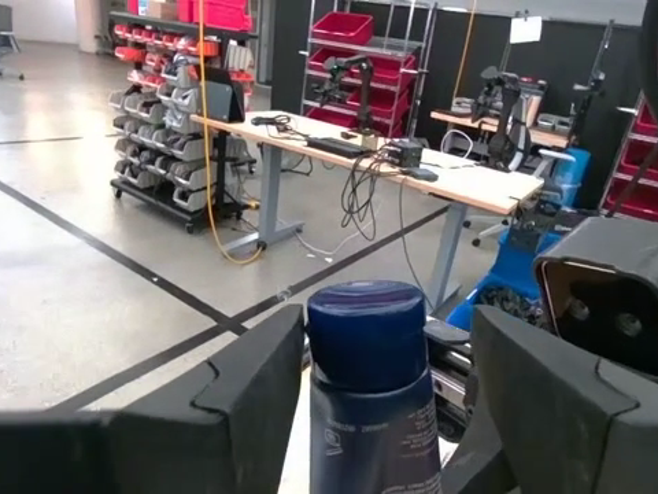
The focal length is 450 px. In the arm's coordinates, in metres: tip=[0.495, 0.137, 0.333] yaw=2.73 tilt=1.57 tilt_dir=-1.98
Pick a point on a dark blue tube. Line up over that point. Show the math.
Dark blue tube: pixel (372, 397)
Going straight down, the gripper lands at: (391, 328)
Gap right in the image ≈ -0.003 m
Gap up in the image ≈ -0.011 m
Image right, in the arm's axes = (cos(yaw), sin(yaw)) = (cos(2.73), sin(2.73)) = (-0.916, 0.400)
Image up, in the arm's axes = (-sin(yaw), cos(yaw)) = (-0.400, -0.916)
Move = gap right × image right + gap up × image up = -0.003 × (-0.916, 0.400) + (-0.011) × (-0.400, -0.916) = (0.007, 0.009) m
Goal = tip + move = (0.495, 0.137) + (0.007, 0.009) = (0.502, 0.146) m
Length of the move = √(0.007² + 0.009²) = 0.011 m
Already lined up (within 0.02 m)? 0.011 < 0.02, so yes
